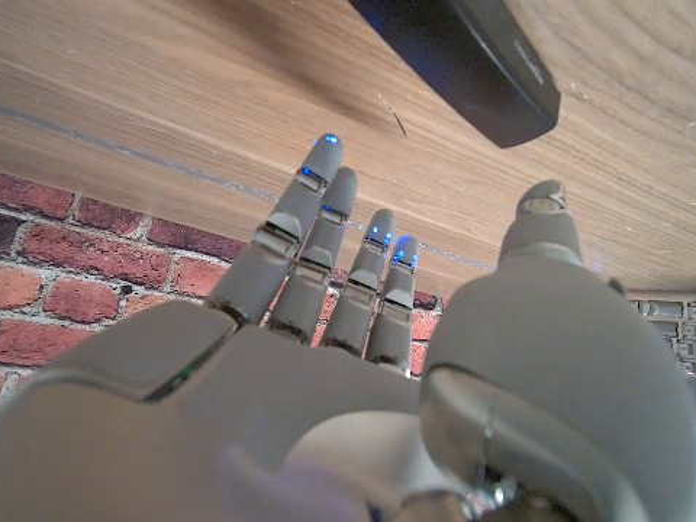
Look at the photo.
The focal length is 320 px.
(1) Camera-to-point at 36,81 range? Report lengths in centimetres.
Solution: ~26.2 centimetres
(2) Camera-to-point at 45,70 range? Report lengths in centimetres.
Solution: ~24.5 centimetres
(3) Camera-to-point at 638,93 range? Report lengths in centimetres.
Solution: ~15.0 centimetres
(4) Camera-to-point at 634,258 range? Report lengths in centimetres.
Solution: ~31.9 centimetres
